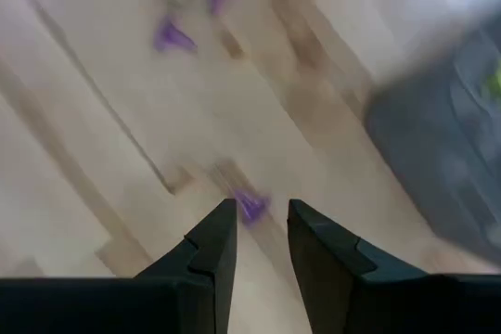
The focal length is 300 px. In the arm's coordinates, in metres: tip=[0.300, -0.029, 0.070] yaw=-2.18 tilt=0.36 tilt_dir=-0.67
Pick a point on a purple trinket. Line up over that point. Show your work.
Purple trinket: at (250, 206)
Going straight down, the gripper lands at: (254, 195)
Offset right in the picture: about -0.002 m
Offset up in the picture: about -0.006 m
Picture right, in the arm's axes = (cos(yaw), sin(yaw)) = (cos(-2.18), sin(-2.18)) = (-0.572, -0.820)
Picture up, in the arm's axes = (-sin(yaw), cos(yaw)) = (0.820, -0.572)
Move = offset right * picture right + offset up * picture up = -0.002 * (-0.572, -0.820) + (-0.006) * (0.820, -0.572) = (-0.004, 0.005) m
Goal = tip + move = (0.300, -0.029) + (-0.004, 0.005) = (0.296, -0.024) m
Length of the move = sqrt((-0.004)^2 + 0.005^2) = 0.006 m
Already lined up (within 0.02 m)? 0.006 < 0.02, so yes
